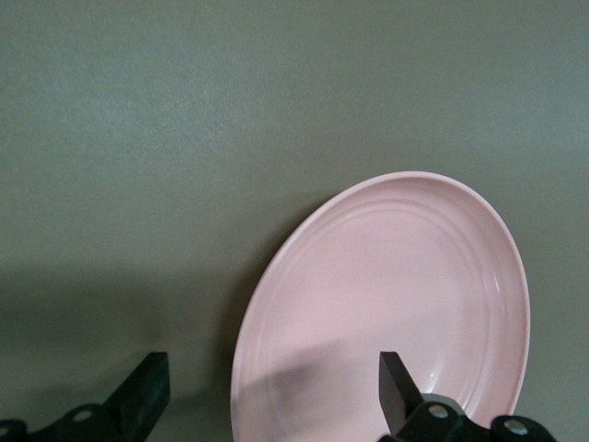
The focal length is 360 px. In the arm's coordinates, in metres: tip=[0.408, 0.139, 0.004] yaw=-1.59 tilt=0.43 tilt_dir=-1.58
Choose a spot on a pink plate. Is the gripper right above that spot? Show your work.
Pink plate: pixel (406, 266)
Going straight down, the gripper lands at: (269, 353)
Offset right in the picture ≈ 0.091 m
Offset up in the picture ≈ 0.031 m
Picture right, in the arm's axes = (cos(yaw), sin(yaw)) = (cos(-1.59), sin(-1.59)) = (-0.019, -1.000)
Picture up, in the arm's axes = (-sin(yaw), cos(yaw)) = (1.000, -0.019)
Move = offset right × picture right + offset up × picture up = 0.091 × (-0.019, -1.000) + 0.031 × (1.000, -0.019) = (0.029, -0.092) m
Target = tip + move = (0.408, 0.139) + (0.029, -0.092) = (0.437, 0.047) m
Distance to move = √(0.029² + (-0.092)²) = 0.096 m
Lined up (within 0.02 m)? 0.096 ≥ 0.02, so no
